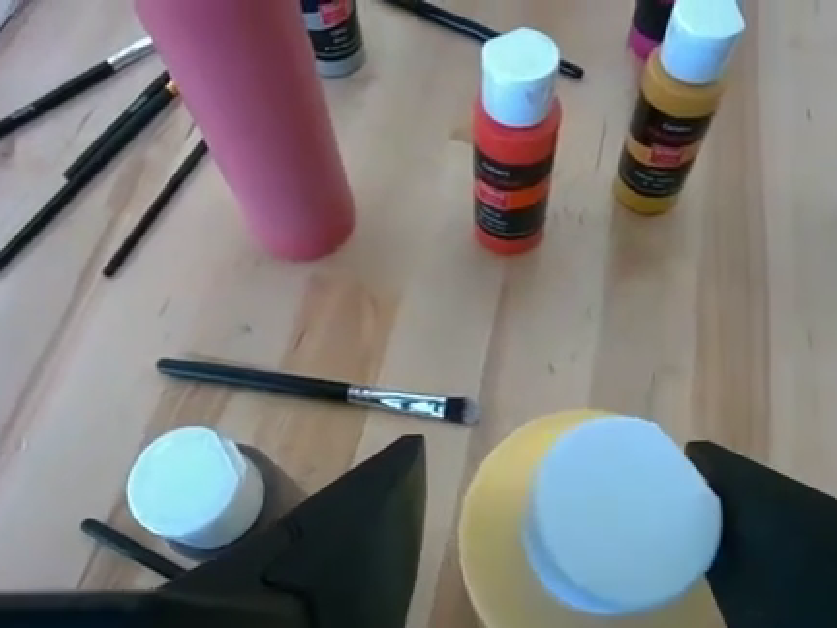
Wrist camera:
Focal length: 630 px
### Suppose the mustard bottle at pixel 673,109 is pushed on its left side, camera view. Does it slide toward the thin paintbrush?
no

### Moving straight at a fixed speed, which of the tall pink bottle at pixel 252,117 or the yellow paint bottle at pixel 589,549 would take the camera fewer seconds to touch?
the yellow paint bottle

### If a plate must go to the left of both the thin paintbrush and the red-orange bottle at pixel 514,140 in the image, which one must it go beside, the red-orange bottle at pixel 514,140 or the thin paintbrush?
the thin paintbrush

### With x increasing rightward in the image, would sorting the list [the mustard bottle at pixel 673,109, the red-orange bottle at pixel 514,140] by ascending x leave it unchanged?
no

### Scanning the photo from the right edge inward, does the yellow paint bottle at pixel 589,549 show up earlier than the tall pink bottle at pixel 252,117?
yes

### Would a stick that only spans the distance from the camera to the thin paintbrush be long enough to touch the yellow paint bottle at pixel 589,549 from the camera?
yes

